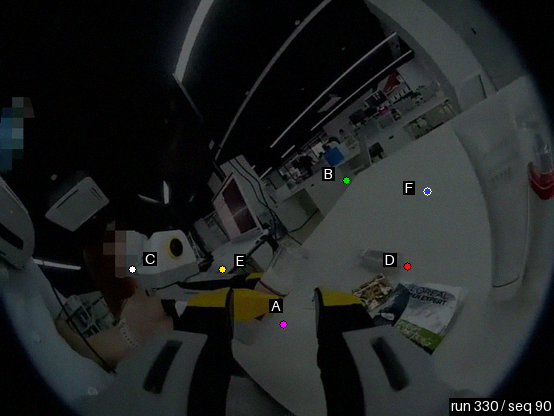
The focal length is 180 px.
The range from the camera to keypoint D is 22.4 centimeters.
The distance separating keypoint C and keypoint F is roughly 58.6 centimeters.
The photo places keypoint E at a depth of 54.5 centimeters.
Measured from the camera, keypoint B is 255.6 centimeters away.
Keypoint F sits 33.4 centimeters from the camera.
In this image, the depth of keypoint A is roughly 31.2 centimeters.
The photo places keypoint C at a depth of 16.3 centimeters.
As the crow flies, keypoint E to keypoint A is 29.8 centimeters.
